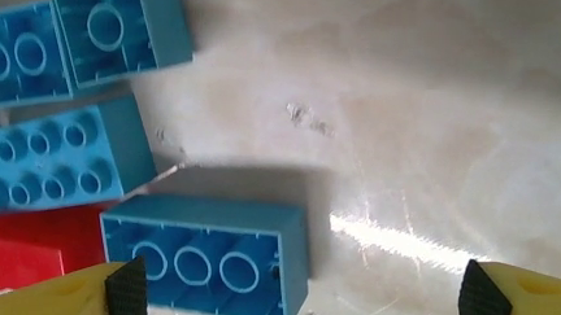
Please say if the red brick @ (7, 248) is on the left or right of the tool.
left
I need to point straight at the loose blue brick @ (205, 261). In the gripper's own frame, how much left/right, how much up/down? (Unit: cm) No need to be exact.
3 cm to the left, then 5 cm down
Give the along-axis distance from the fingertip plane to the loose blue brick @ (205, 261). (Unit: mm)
56 mm
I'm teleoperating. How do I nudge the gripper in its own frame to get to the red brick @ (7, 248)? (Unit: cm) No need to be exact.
10 cm to the left, then 5 cm down, then 6 cm forward
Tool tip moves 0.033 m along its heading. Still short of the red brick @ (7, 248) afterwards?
yes
